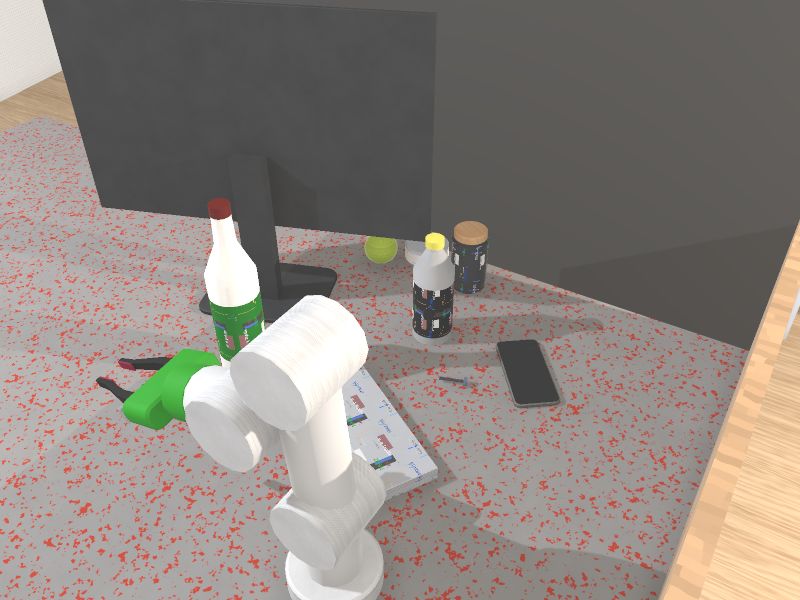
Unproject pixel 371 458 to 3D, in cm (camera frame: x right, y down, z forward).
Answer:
(-3.9, 21.8, 101.2)

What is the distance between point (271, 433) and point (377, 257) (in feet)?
2.337

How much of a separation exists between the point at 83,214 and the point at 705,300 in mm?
1308

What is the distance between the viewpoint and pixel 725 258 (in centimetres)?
142.4

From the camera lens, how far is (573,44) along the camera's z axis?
136.3 cm

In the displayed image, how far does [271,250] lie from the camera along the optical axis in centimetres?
125.0

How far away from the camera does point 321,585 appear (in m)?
0.848

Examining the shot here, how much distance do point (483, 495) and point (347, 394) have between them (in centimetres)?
25.6

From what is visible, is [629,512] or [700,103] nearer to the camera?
[629,512]

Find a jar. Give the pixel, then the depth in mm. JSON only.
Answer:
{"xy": [470, 256], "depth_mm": 1287}

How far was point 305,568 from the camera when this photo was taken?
86.5cm

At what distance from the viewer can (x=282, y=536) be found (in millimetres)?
800

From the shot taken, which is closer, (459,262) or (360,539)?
(360,539)

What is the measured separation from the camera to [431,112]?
107.2cm

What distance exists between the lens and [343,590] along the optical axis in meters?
0.843

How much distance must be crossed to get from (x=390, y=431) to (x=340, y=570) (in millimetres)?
256

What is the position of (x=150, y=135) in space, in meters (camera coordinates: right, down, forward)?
(-0.403, -0.266, 1.191)

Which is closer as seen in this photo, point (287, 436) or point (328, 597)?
point (287, 436)
